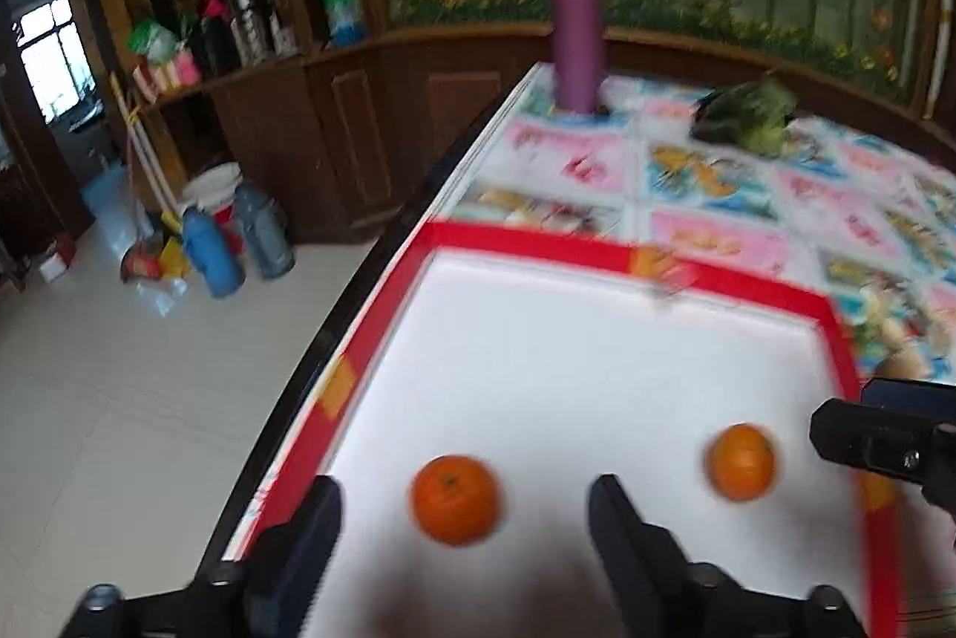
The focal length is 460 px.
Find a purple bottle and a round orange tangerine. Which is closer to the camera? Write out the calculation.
Purple bottle: at (577, 44), depth ≈ 40.1 cm
Round orange tangerine: at (453, 490), depth ≈ 15.1 cm
Comparison: 15.1 < 40.1
Closer: round orange tangerine
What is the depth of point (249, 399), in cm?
120.5
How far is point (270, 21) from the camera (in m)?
1.152
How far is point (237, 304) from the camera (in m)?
1.483
